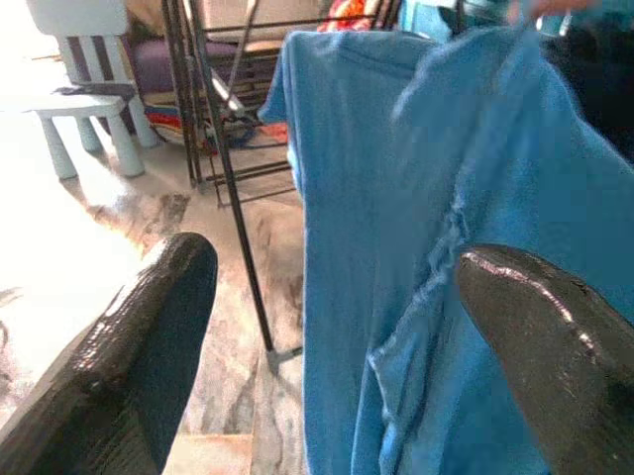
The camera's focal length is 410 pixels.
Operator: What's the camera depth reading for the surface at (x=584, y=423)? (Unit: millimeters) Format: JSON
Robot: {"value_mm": 61}
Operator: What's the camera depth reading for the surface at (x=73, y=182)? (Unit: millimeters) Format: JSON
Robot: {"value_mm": 1479}
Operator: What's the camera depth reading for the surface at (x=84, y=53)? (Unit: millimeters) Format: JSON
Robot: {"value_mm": 1463}
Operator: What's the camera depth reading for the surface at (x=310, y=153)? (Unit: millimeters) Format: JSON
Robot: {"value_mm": 383}
